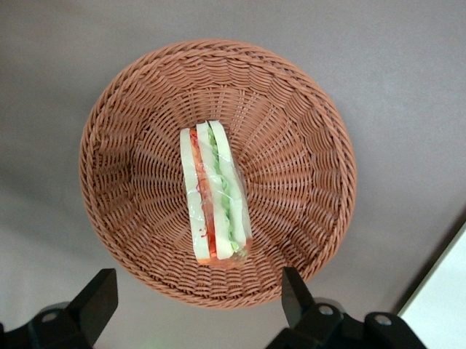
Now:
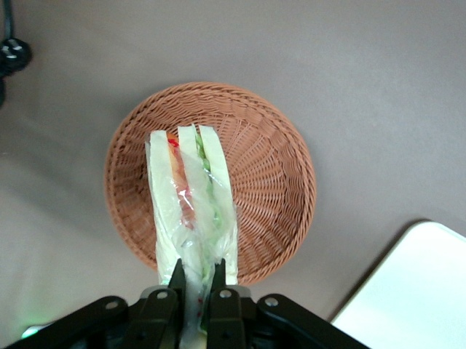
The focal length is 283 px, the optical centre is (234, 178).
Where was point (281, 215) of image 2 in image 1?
[310, 205]
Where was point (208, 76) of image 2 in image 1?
[194, 39]
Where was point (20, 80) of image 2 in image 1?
out of view
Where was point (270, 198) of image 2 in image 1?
[294, 185]
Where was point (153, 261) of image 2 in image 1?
[157, 282]
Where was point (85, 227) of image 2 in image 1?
[75, 248]
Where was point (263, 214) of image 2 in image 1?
[288, 206]
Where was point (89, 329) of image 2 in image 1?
on the gripper
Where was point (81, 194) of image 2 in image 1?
[64, 210]
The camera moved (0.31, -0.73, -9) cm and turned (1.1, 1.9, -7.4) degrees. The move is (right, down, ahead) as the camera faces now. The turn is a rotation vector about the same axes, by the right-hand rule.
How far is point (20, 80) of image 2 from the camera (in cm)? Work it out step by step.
Match in image 1: out of view, so can't triangulate
Depth ≈ 42.9 cm
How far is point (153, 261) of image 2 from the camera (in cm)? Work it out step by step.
Match in image 1: (157, 282)
Lens distortion: small
Corrected for the turn = (157, 282) rotated by (-1.1, -1.9, 7.4) degrees = (133, 278)
Parallax in x = 133 − 153 = -20 px
Pixels from centre = 133 − 234 = -101 px
Depth = (focal length × move right − pixels from centre × move ahead) / parallax = (283 × 0.31 − (-101) × (-9)) / (-20) = (87.73 − 909) / (-20) = -821.27 / (-20) = 41.1 cm
